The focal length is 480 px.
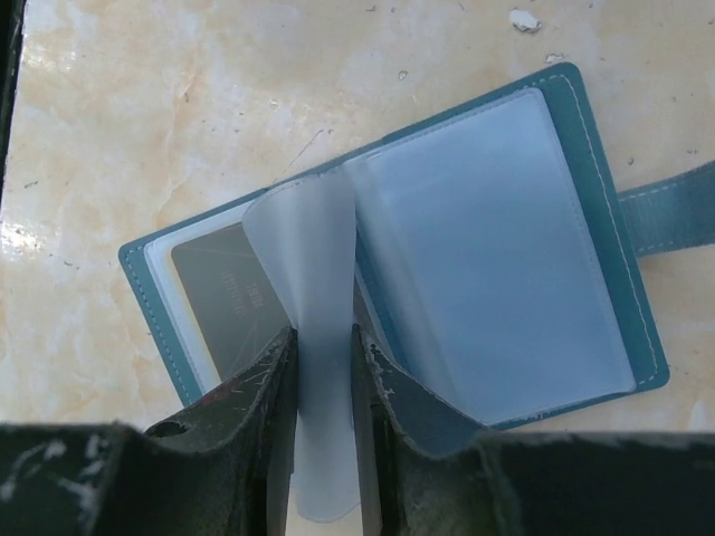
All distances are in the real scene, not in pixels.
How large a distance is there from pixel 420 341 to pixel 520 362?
0.03 metres

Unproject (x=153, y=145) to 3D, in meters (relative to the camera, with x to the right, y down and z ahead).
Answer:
(-0.072, -0.043, 0.167)

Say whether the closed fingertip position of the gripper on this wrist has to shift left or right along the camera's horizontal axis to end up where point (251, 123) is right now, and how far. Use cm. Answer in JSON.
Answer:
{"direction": "left", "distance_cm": 2.6}

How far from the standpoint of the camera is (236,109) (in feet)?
0.53

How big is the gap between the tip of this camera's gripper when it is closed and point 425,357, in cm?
3.5

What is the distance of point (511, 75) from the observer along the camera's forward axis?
0.502ft

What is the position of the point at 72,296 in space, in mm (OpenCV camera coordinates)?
(-109, 11, 178)

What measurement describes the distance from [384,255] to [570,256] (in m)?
0.06

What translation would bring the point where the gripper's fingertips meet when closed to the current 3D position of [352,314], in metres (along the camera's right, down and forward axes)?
(0.008, -0.007, 0.002)

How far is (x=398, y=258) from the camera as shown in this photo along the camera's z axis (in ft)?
0.50

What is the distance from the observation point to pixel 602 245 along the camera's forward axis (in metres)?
0.15

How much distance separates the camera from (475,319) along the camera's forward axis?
0.15 meters

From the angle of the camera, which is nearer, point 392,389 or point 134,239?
point 392,389

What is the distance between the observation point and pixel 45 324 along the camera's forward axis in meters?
0.18

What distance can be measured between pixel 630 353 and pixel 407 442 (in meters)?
0.12

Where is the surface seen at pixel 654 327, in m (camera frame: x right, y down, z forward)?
(0.093, 0.019, 0.155)

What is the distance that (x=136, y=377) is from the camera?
0.593 feet

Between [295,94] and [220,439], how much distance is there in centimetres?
12.4

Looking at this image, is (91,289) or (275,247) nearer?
(275,247)

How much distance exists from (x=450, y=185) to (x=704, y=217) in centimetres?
6.6

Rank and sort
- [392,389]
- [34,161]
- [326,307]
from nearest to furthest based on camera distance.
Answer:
[392,389] → [326,307] → [34,161]

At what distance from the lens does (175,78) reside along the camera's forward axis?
0.16 m

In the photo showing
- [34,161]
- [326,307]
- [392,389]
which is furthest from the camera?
[34,161]

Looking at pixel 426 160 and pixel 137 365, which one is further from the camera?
pixel 137 365

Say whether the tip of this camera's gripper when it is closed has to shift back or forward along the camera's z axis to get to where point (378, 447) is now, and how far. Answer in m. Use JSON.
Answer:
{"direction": "back", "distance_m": 0.063}

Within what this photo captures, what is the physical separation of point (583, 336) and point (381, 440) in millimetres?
98

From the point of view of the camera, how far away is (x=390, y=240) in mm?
153
